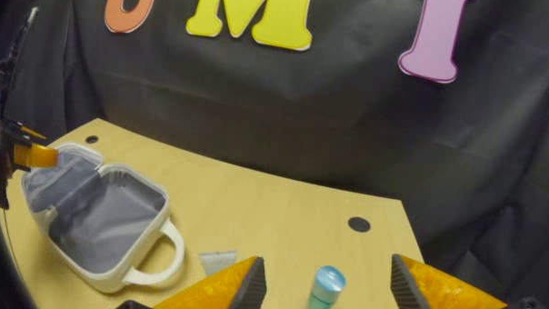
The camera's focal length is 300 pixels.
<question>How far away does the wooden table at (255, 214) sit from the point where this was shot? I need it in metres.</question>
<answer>0.643</answer>
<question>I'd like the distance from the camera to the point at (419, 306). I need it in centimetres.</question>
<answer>8.9</answer>
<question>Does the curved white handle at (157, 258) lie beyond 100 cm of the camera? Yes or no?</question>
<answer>No.</answer>
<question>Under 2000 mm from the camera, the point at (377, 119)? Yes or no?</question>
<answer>Yes.</answer>
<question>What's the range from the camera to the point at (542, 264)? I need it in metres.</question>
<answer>0.559</answer>
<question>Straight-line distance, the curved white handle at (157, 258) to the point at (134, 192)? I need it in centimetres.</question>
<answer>15.4</answer>
